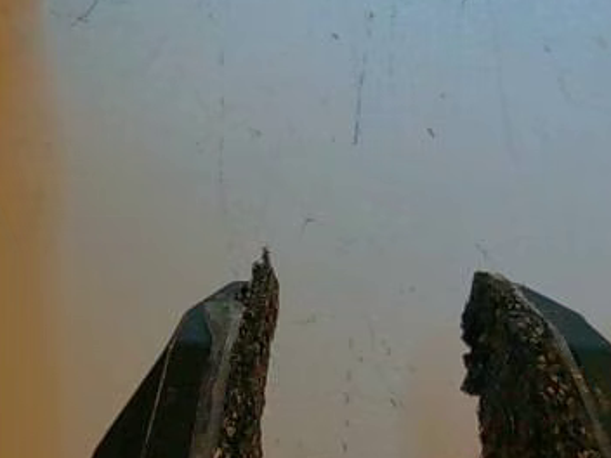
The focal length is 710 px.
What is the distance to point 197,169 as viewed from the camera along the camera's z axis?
20.7 centimetres

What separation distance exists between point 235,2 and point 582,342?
14.0 centimetres

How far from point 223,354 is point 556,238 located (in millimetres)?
97

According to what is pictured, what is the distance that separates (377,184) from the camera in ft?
0.591

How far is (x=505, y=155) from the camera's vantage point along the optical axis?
0.531 ft

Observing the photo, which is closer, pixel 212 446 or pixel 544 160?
pixel 212 446

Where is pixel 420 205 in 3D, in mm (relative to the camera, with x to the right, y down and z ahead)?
(29, -6, 175)

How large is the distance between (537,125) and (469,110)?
0.016 metres

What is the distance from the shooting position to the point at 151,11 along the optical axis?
205mm

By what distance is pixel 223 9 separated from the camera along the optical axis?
7.64 inches

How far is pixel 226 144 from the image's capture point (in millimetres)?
201

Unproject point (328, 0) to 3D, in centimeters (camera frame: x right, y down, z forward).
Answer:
(0.6, -5.8, 17.9)

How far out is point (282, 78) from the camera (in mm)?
189

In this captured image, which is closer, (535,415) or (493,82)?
(535,415)

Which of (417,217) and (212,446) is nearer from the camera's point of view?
(212,446)

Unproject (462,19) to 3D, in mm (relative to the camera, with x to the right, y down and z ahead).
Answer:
(37, -49, 163)

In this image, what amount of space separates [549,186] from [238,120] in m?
0.087

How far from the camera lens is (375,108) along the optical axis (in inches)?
6.97

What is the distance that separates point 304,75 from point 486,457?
0.375 ft

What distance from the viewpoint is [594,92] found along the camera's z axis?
0.150m

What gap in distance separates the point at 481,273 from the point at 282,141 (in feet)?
0.302
